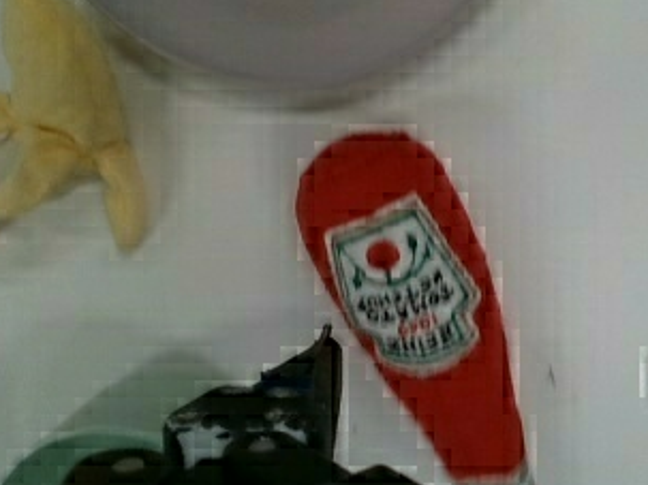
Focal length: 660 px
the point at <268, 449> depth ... 100 millimetres
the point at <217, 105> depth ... 318 millimetres
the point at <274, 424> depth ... 110 millimetres
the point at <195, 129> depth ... 318 millimetres
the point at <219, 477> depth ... 102 millimetres
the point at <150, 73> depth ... 321 millimetres
